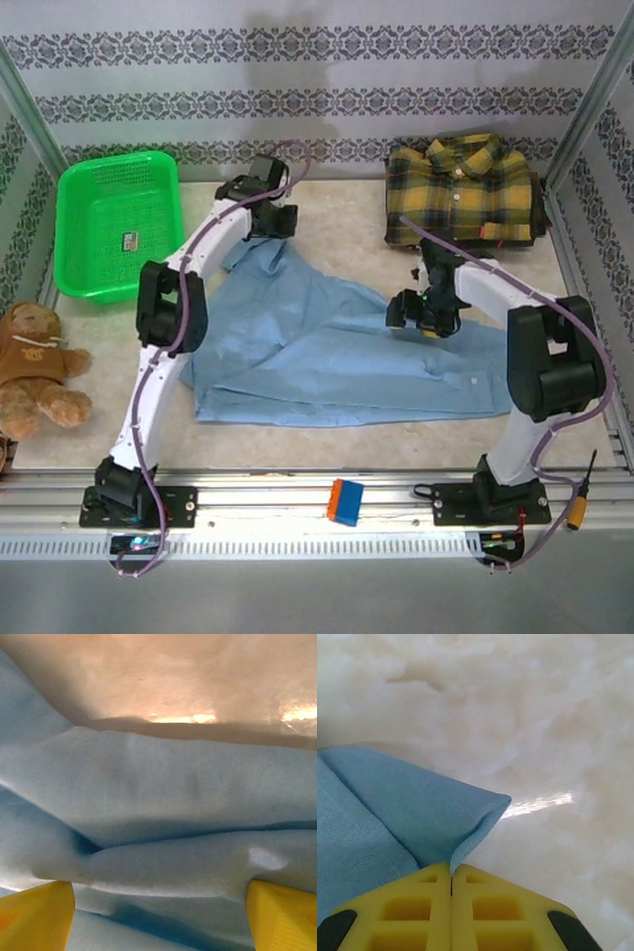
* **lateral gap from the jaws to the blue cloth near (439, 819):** Left by 5 millimeters
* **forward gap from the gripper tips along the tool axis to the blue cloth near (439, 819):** 30 millimeters
